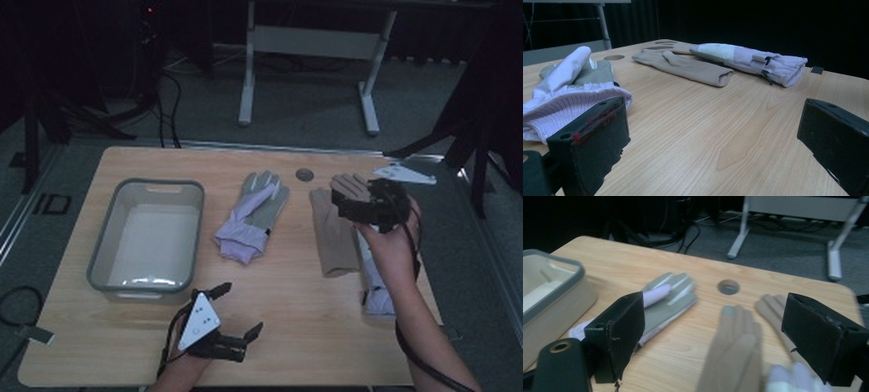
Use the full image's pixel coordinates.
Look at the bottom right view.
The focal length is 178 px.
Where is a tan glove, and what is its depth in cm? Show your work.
Position in the image: (735, 351)
Edge pixels: (709, 347), (761, 352)
Size in pixels = sqrt((761 - 709)^2 + (352 - 347)^2) = 52 px
Actual size: about 8.3 cm
Depth = focal length * actual size / size in pixels = 178 * 8.3 / 52 = 28.4 cm
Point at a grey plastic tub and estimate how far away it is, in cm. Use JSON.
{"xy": [563, 269], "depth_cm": 37.4}
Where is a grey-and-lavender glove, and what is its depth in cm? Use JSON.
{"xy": [666, 297], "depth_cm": 35.7}
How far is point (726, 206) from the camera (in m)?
1.859
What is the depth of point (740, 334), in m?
0.296
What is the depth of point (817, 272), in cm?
129.1
